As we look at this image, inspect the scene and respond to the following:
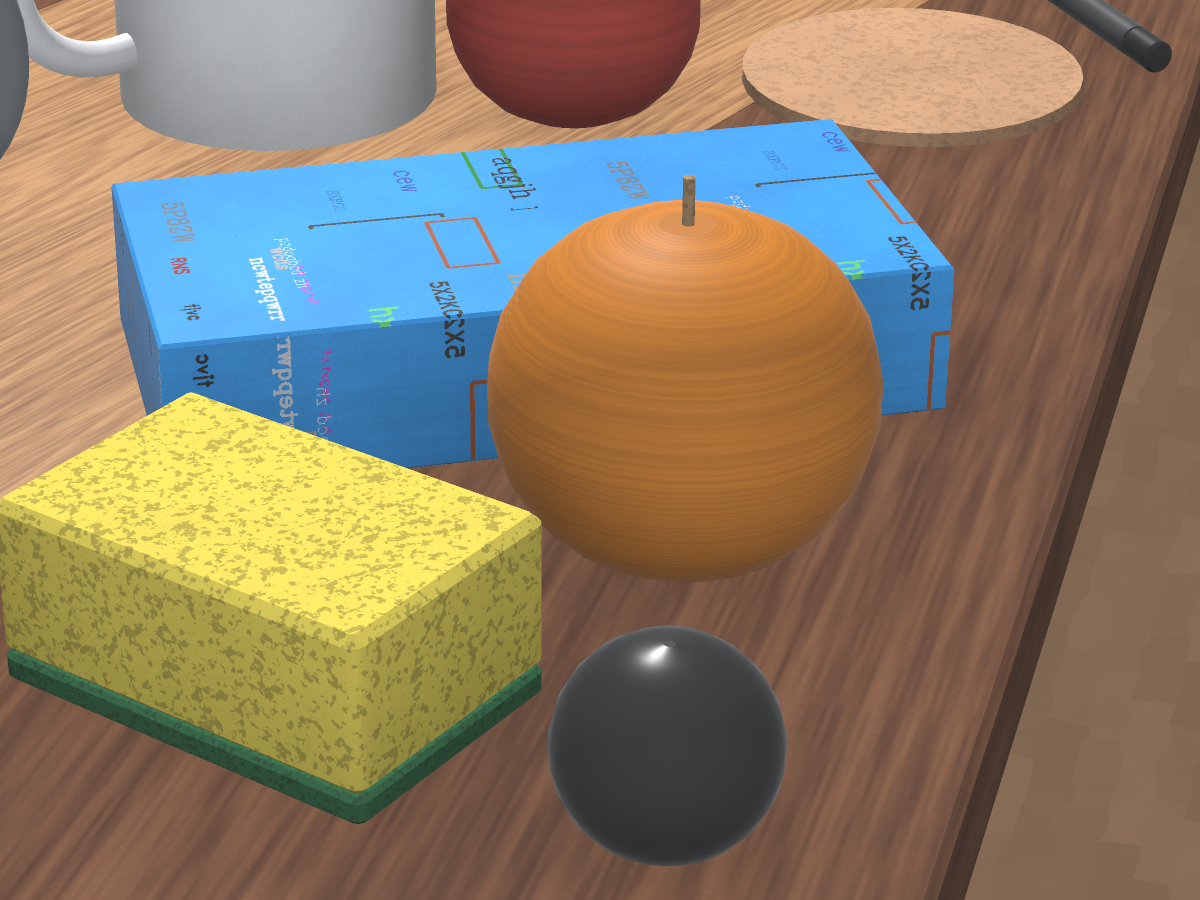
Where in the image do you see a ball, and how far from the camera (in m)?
(667,746), 0.552 m

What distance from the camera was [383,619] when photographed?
0.576m

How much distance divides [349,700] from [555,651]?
7.6cm

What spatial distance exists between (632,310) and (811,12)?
0.356 m

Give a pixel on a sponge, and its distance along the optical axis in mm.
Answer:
(273, 602), 580 mm

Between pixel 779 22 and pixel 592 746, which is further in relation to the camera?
pixel 779 22

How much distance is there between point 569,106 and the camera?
0.856 meters

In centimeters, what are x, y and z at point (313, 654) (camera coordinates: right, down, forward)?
(-5.1, 3.7, 57.5)

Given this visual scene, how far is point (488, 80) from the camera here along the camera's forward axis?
0.860 meters

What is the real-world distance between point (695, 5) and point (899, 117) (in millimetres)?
65

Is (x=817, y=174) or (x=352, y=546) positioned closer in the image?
(x=352, y=546)

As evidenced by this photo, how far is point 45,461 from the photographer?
710 mm

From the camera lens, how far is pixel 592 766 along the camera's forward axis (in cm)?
55.7

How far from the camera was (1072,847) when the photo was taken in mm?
1617

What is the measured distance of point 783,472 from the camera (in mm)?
629

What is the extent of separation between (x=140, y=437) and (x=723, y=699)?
0.474ft

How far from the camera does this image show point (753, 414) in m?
0.623

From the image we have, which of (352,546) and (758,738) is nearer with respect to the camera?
(758,738)

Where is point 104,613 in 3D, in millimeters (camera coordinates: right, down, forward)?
(-94, 31, 606)
